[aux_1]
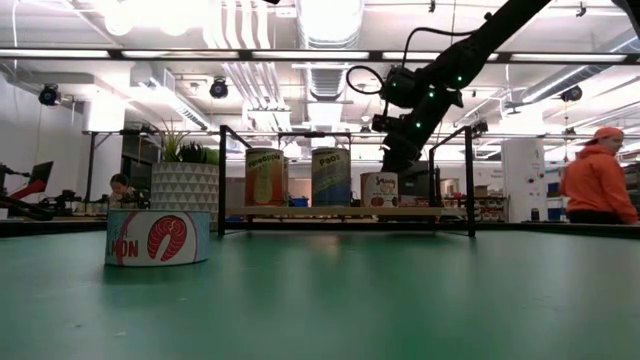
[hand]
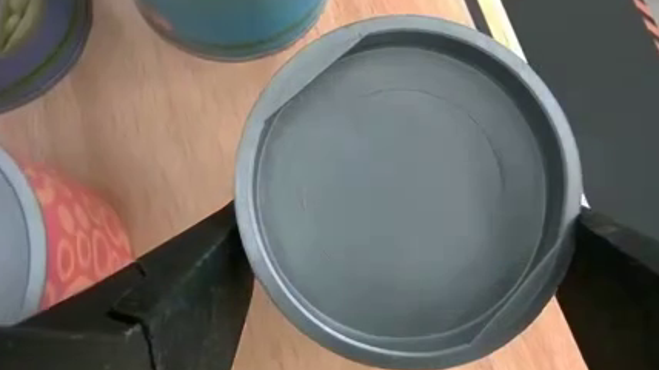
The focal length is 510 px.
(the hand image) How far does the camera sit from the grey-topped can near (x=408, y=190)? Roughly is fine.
0.10 metres
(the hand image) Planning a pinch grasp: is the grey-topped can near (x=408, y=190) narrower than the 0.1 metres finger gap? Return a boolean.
True
